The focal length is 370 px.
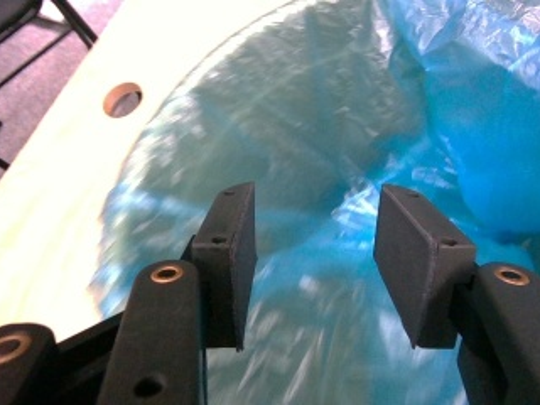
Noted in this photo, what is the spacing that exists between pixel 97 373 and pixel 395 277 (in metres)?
0.070

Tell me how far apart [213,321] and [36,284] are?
13.83 inches

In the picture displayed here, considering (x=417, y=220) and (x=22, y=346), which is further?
(x=417, y=220)

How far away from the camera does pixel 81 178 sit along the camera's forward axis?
393 mm

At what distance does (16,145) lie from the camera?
1269mm

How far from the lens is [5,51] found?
1.440 meters

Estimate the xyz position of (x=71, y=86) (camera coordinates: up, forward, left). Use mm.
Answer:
(140, 449, 238)

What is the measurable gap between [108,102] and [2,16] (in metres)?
0.655

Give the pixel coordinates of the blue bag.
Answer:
[466,127]

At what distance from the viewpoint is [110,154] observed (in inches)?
15.64

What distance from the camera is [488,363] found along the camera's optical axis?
0.207 feet

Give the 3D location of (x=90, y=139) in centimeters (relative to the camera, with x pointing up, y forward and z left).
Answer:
(7.0, 41.0, 19.8)

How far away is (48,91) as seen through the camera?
133.5 cm

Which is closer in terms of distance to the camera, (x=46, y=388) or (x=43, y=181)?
(x=46, y=388)

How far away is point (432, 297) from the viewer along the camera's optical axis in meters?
0.077

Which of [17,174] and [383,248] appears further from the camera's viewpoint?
[17,174]

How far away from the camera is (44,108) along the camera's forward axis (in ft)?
4.286

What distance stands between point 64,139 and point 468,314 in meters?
0.450
